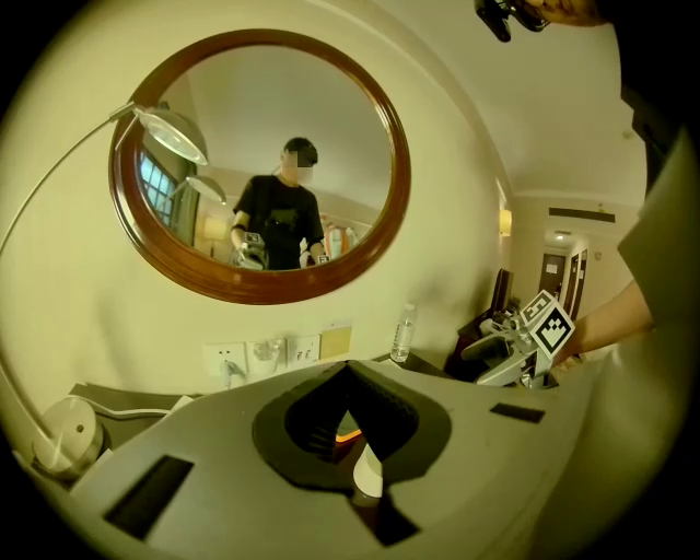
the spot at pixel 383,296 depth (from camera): 54.2 cm
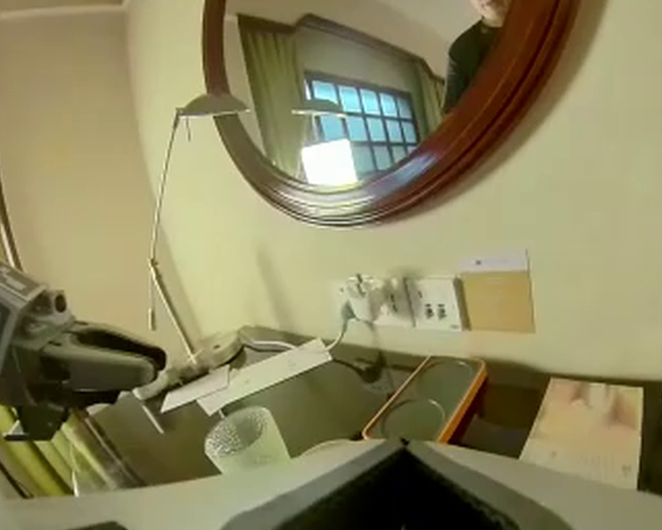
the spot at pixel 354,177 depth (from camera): 49.8 cm
